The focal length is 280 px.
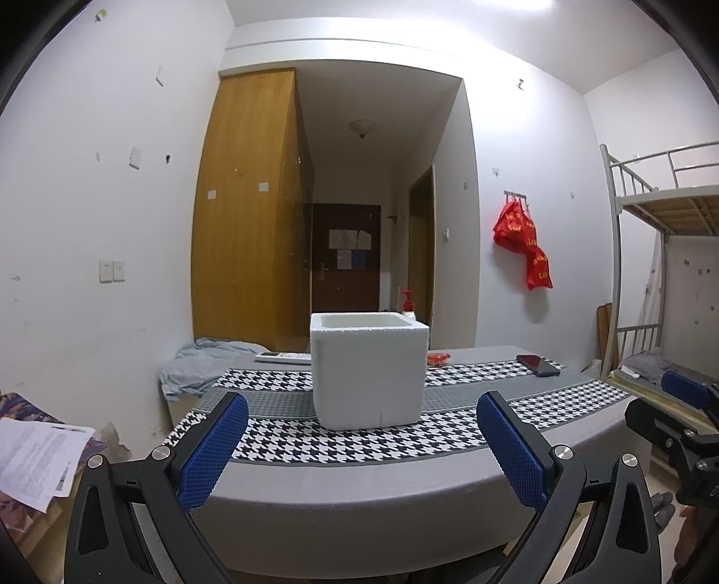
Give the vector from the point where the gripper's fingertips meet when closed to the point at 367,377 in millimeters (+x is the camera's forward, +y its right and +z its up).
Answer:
(264, 9, -59)

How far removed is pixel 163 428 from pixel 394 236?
365.2 centimetres

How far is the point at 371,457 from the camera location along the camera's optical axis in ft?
1.099

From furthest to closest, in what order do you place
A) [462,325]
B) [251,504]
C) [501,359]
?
[462,325] > [501,359] > [251,504]

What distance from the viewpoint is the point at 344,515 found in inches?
9.70

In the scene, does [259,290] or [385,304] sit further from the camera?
[385,304]

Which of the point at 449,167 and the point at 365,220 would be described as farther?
the point at 365,220

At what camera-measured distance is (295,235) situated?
2.475 m

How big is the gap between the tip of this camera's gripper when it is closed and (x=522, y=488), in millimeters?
87

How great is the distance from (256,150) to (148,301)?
1139 millimetres

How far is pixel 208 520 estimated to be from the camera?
0.734 ft

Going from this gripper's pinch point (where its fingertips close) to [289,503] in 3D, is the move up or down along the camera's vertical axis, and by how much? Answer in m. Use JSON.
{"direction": "down", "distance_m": 0.173}

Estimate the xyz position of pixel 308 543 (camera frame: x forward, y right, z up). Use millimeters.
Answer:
(240, -64, -275)

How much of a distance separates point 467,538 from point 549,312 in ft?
6.412

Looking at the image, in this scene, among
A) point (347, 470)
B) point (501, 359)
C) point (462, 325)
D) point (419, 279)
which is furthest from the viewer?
point (419, 279)

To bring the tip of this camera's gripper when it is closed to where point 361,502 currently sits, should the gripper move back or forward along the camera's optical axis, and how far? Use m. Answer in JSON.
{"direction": "forward", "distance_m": 0.122}

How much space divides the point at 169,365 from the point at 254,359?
88.9 centimetres

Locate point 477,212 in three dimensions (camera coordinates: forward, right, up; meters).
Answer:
(1.620, 0.758, 0.655)

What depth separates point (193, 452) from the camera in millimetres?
67

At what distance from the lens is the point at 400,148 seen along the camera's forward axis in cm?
301.0

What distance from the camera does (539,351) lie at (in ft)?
5.785

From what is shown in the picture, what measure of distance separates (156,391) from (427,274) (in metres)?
2.631

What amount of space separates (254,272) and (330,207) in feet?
9.169

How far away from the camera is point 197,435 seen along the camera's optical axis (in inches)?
2.95

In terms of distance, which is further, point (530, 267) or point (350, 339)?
point (530, 267)

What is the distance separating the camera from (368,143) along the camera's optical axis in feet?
9.451

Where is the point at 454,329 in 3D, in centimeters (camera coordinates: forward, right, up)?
(200.6, 70.2, -13.0)
